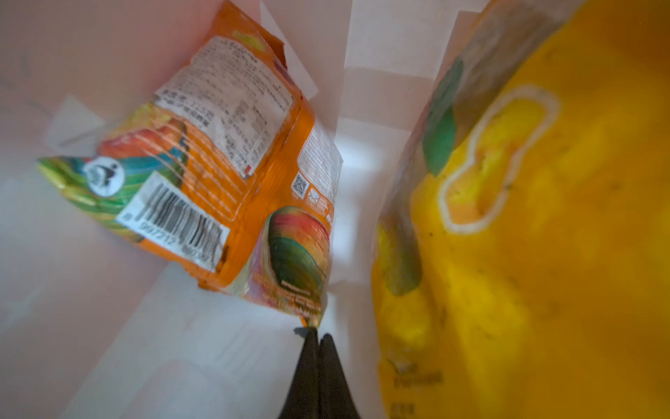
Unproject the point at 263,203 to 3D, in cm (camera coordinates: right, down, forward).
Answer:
(-2.7, -0.3, 11.2)

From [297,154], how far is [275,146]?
0.052ft

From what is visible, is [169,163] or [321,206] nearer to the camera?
[169,163]

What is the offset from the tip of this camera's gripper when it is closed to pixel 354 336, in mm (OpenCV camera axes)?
(21, 20, 45)

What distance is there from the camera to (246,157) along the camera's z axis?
102 millimetres

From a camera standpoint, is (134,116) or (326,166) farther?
(326,166)

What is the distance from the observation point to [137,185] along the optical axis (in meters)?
0.073

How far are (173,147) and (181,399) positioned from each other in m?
0.122

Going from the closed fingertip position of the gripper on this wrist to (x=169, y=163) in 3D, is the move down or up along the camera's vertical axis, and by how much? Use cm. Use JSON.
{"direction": "up", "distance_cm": 6.5}

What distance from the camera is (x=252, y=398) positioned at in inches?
4.85

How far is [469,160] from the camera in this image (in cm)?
7.4

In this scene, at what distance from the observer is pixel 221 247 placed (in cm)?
9.5

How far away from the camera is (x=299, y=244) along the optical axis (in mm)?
127

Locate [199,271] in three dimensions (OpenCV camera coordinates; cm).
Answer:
(-4.6, 2.2, 9.0)

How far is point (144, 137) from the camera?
0.077 m

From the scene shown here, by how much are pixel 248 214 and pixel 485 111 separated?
9.4 cm

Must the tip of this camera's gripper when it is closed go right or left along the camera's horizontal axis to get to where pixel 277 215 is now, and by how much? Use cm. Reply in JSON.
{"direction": "left", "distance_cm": 2.2}

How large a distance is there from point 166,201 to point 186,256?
0.064 feet

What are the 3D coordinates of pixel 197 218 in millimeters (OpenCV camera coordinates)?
(-45, 3, 87)

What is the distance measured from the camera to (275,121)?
4.58 inches

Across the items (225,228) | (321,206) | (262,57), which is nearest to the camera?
(225,228)

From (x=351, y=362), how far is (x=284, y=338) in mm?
40

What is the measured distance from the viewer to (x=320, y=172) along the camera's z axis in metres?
0.141

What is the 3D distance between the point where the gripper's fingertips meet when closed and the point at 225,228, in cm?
5.7

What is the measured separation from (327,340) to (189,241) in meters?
0.061

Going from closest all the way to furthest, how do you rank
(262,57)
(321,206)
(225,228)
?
(225,228), (262,57), (321,206)

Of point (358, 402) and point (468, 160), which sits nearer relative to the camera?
point (468, 160)
